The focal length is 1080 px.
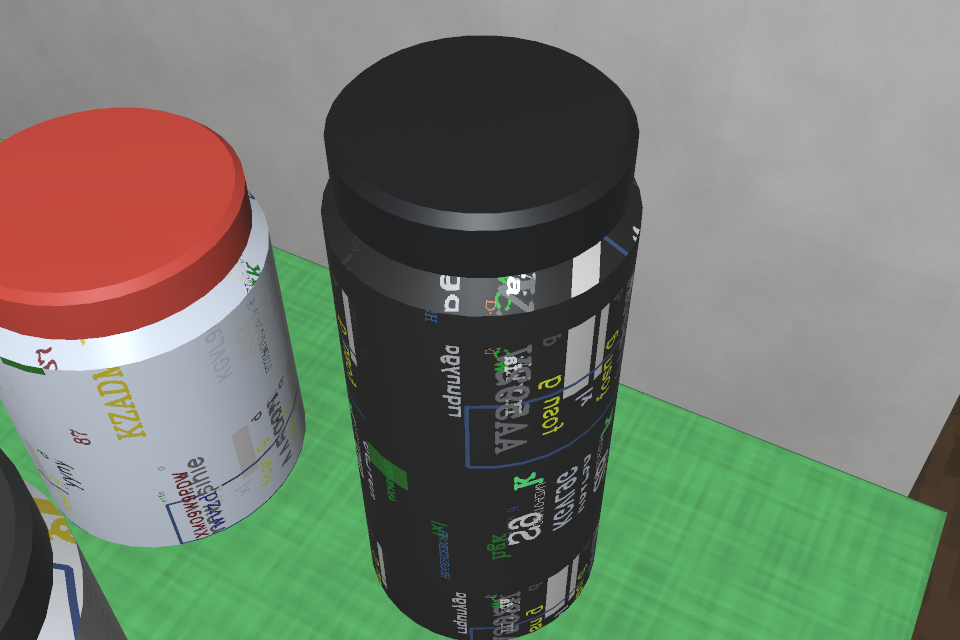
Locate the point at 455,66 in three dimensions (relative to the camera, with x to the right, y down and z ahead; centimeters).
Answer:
(-0.5, -4.9, 20.7)

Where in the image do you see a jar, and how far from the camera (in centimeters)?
(482, 319), 19.0 centimeters

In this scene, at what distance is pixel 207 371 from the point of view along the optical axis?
0.260 m

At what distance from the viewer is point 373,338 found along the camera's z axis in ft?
0.674

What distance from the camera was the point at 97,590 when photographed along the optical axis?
0.194 meters

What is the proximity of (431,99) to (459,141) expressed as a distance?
1.4cm

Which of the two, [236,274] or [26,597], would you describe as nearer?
[26,597]

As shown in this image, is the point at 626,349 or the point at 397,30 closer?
the point at 397,30

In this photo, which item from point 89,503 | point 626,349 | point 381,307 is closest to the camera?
point 381,307

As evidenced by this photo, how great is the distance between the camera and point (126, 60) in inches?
26.62

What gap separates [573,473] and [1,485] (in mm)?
117

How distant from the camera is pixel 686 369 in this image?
612mm

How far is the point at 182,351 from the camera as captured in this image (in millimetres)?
251

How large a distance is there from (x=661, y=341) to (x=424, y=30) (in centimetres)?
21.5

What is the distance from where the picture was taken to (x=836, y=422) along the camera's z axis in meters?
0.582

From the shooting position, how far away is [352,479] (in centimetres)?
32.2

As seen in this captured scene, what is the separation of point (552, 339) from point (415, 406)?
0.108ft

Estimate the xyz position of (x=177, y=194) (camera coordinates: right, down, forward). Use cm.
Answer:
(-7.2, -3.0, 25.5)
